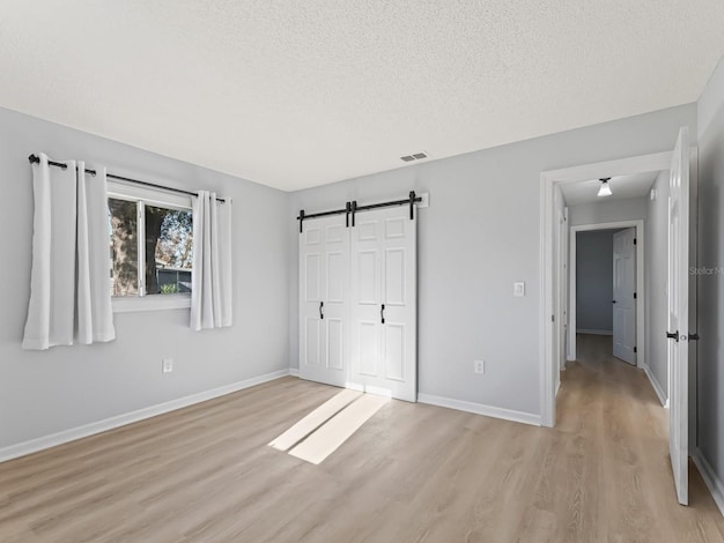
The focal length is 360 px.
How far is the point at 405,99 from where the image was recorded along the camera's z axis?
256 centimetres

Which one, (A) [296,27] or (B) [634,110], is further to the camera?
(B) [634,110]

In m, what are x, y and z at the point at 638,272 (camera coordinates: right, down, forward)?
(4.03, 0.01, 5.30)

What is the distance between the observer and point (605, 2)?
167 cm

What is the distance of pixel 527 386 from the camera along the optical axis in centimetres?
323

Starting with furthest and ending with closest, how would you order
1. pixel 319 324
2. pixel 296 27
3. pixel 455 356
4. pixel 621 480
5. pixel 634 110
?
pixel 319 324, pixel 455 356, pixel 634 110, pixel 621 480, pixel 296 27

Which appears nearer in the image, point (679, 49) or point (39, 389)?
point (679, 49)

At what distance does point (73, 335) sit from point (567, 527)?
141 inches

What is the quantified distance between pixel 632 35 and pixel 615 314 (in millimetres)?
5340

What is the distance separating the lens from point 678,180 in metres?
2.15

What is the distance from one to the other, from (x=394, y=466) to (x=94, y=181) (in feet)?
10.7

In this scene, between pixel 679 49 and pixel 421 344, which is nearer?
pixel 679 49

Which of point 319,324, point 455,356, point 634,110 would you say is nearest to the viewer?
point 634,110

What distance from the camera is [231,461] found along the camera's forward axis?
8.49 feet

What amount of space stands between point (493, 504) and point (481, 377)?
1485mm

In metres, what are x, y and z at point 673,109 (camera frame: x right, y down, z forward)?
(2.28, -1.19, 2.66)

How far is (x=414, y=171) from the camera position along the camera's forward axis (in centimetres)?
393

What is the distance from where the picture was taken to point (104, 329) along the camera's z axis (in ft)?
10.0

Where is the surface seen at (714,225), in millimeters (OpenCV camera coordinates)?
(2133, -278, 2203)

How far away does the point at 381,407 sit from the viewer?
3.70m

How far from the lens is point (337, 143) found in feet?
11.0

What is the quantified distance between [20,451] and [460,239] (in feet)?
12.9

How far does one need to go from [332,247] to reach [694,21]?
353 cm
